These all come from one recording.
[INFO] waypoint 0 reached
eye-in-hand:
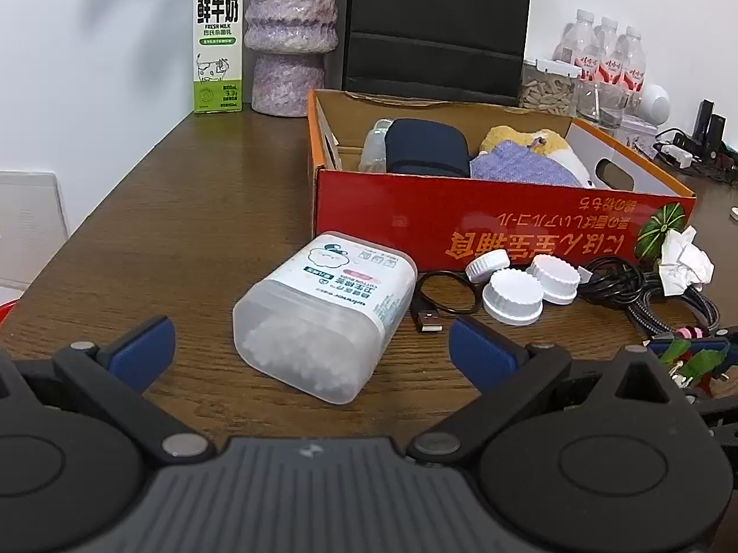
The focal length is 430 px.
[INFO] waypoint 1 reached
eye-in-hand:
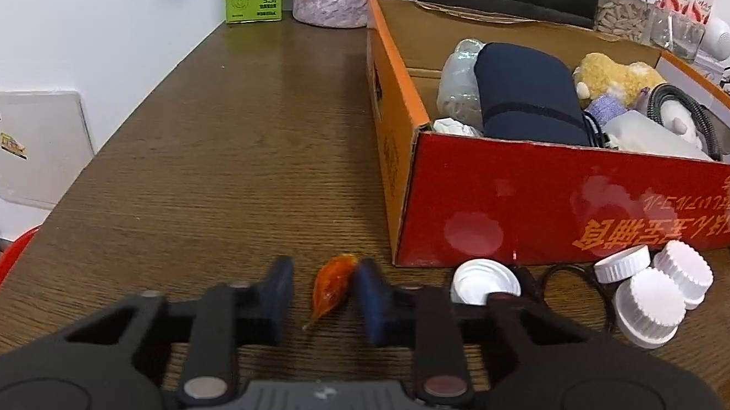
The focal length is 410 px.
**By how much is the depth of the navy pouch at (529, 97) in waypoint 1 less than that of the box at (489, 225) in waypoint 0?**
0.047 metres

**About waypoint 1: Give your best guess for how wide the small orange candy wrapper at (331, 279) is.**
0.014 metres

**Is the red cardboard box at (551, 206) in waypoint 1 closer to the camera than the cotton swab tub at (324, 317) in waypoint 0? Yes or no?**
yes

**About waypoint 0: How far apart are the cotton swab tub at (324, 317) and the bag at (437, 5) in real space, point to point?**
0.505 metres

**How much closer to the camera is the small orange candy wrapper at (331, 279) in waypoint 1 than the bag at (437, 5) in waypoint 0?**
0.360 metres

